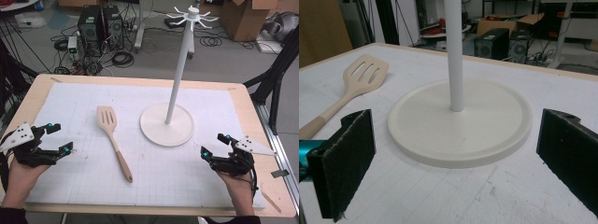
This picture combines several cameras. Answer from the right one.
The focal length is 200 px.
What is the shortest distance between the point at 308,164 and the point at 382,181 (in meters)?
0.174

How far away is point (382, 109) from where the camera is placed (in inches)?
13.35

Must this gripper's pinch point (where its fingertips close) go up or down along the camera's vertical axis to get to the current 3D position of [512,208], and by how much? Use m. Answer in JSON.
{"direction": "down", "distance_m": 0.080}

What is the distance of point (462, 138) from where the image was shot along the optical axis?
0.250 meters

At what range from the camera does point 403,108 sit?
1.036 ft

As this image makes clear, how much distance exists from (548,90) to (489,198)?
9.16 inches

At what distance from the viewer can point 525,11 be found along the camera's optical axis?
10.187 feet

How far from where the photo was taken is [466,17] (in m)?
3.351

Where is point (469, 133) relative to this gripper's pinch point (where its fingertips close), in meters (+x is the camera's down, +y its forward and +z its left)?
(0.020, 0.144, -0.025)

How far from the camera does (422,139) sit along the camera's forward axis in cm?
25.3

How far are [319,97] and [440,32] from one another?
9.308ft

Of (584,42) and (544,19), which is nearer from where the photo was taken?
(584,42)

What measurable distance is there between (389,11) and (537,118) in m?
1.436

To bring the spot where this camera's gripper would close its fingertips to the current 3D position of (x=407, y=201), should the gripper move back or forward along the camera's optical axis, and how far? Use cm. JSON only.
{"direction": "forward", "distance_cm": 8.3}

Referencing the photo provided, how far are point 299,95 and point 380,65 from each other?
186mm

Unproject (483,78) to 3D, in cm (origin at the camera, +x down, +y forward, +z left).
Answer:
(-6.5, 40.7, -6.8)

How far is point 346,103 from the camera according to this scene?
366 millimetres

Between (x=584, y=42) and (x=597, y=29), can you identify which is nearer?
(x=597, y=29)

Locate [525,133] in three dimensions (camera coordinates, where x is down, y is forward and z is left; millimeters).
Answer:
(26, 249, -91)

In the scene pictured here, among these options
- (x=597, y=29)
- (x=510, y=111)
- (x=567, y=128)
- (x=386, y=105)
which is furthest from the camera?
(x=597, y=29)

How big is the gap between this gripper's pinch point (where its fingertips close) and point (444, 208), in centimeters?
11.3

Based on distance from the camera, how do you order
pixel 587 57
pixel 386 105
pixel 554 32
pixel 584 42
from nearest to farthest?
pixel 386 105 < pixel 587 57 < pixel 584 42 < pixel 554 32

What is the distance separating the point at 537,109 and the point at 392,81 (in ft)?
0.942

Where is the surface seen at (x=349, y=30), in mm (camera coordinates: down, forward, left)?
(-948, 2267, 1154)

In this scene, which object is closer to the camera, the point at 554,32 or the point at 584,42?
the point at 584,42

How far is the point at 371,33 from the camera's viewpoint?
1435mm

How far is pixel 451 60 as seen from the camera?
25.6cm
